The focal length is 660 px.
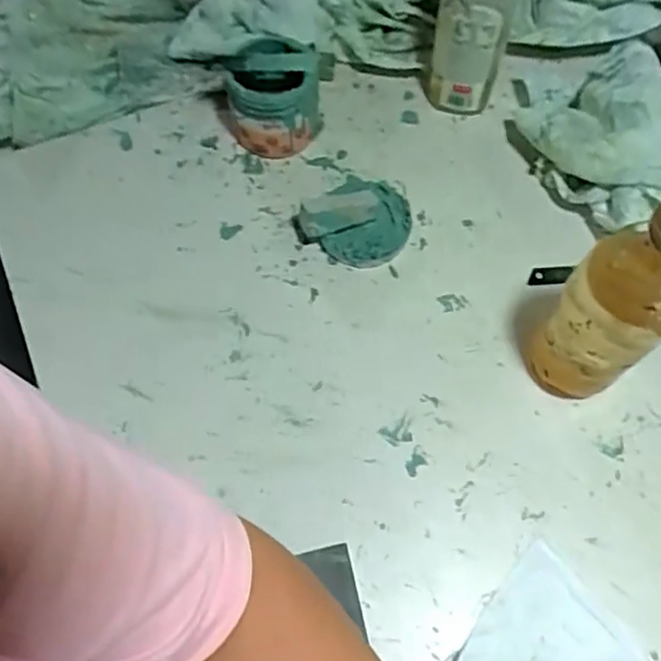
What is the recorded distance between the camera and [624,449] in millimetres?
512

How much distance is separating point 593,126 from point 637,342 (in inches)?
9.84

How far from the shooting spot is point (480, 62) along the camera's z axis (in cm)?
62.1

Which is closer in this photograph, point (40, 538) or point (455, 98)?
point (40, 538)

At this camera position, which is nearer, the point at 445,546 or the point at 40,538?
the point at 40,538

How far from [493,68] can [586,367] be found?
0.323m

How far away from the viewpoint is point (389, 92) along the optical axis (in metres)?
0.683

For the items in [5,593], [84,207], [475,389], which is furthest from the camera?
[84,207]

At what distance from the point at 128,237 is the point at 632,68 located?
470 millimetres

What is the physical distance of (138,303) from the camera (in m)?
0.570

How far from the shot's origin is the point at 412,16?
0.666 metres

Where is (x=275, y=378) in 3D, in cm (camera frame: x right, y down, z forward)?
(-4.5, 3.9, 54.6)

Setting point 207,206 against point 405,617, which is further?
point 207,206

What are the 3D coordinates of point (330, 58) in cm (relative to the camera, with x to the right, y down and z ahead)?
(0.0, -28.0, 68.4)

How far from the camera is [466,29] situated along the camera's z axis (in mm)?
567

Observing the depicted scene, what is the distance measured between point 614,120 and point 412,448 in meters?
0.332

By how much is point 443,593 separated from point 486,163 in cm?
38.7

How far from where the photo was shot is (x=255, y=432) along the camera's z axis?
20.73 inches

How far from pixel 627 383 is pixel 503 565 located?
174 millimetres

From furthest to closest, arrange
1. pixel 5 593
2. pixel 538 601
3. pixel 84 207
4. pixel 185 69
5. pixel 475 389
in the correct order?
pixel 185 69, pixel 84 207, pixel 475 389, pixel 538 601, pixel 5 593

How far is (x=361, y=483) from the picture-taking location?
1.652 ft

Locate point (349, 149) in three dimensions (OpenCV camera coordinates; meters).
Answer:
(0.019, -0.176, 0.649)

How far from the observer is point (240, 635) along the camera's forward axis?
259 millimetres
